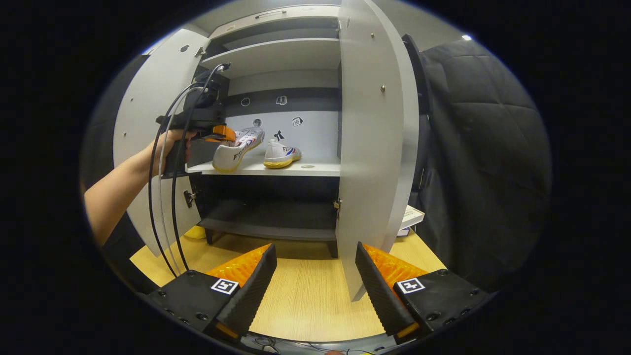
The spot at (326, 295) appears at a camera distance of 0.29 metres.
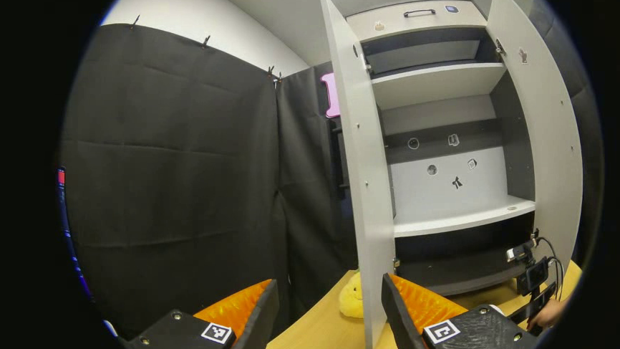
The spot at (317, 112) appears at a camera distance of 0.96 metres.
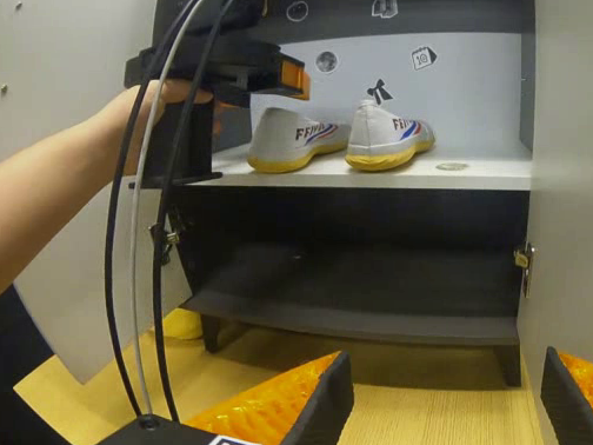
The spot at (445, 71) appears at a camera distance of 0.52 metres.
